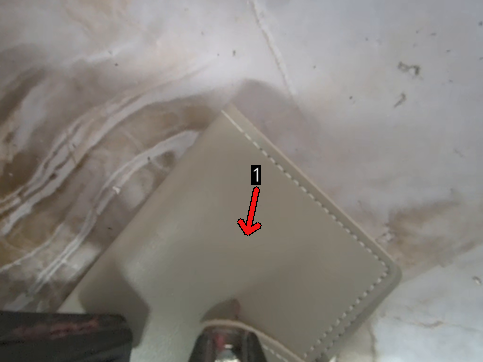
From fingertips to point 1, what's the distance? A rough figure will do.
0.03 m
